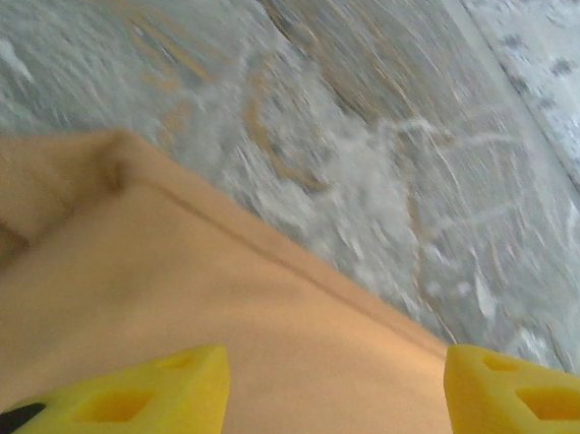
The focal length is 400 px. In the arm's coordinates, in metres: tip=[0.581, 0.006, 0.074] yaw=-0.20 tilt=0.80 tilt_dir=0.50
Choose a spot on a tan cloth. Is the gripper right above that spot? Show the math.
Tan cloth: pixel (132, 264)
Going straight down, the gripper lands at: (244, 327)
Error right in the image ≈ -0.034 m
Error up in the image ≈ 0.023 m
Image right, in the arm's axes = (cos(yaw), sin(yaw)) = (cos(-0.20), sin(-0.20)) = (0.980, -0.199)
Image up, in the arm's axes = (-sin(yaw), cos(yaw)) = (0.199, 0.980)
Move = error right × image right + error up × image up = -0.034 × (0.980, -0.199) + 0.023 × (0.199, 0.980) = (-0.029, 0.029) m
Target = tip + move = (0.581, 0.006) + (-0.029, 0.029) = (0.552, 0.035) m
Distance to move = √((-0.029)² + 0.029²) = 0.041 m
Lined up (within 0.02 m)? 0.041 ≥ 0.02, so no
